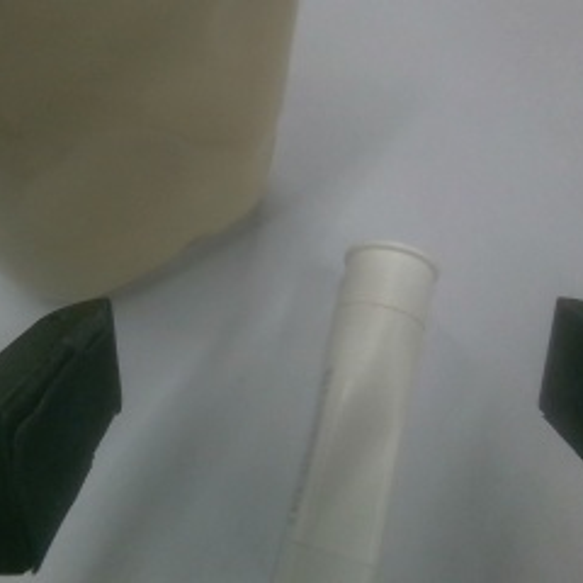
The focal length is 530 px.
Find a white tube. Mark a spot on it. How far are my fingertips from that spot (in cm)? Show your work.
Where the fingertips would meet: pixel (325, 322), depth ≈ 11.2 cm
White tube: pixel (331, 545), depth ≈ 12.9 cm
Forward = object depth − fingertip depth = 12.9 − 11.2 = 1.7 cm
Right of the fingertips ≈ 0.3 cm
Down from the fingertips ≈ 5.6 cm
Total distance = √(forward² + right² + down²) = √(1.7² + 0.3² + 5.6²) = 5.9 cm
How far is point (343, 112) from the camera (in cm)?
18.5
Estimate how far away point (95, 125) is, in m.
0.086
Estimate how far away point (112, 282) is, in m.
0.136
